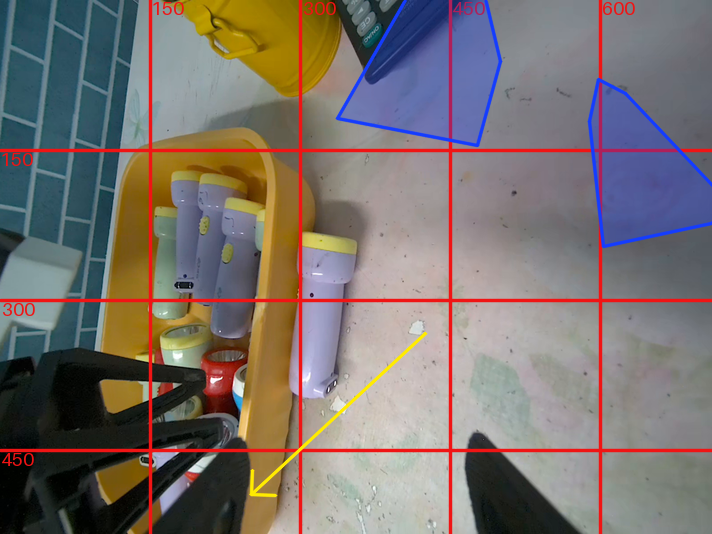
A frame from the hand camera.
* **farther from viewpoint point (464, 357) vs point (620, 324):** point (464, 357)
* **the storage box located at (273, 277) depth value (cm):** 21.1
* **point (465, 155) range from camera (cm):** 21.8
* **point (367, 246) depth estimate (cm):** 25.1
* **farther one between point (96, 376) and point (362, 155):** point (362, 155)
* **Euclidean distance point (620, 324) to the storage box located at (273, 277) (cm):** 20.9
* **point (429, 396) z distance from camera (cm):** 21.6
